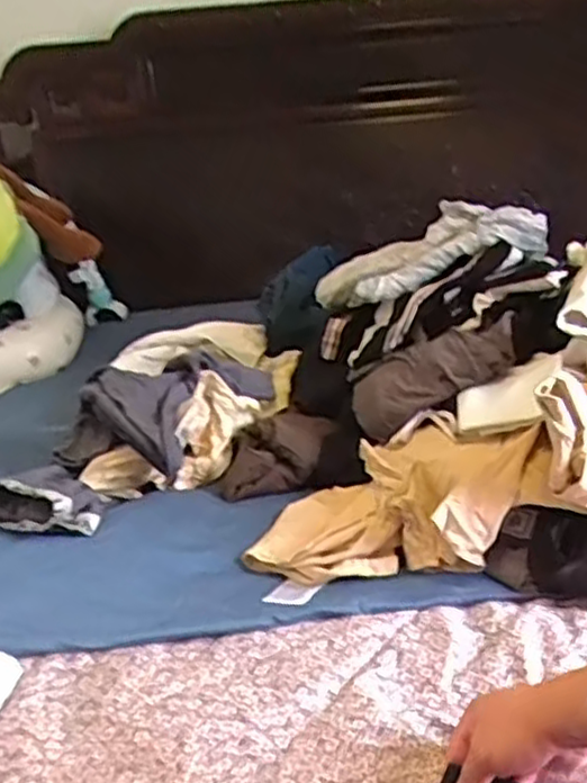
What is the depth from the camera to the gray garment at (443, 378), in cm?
92.8
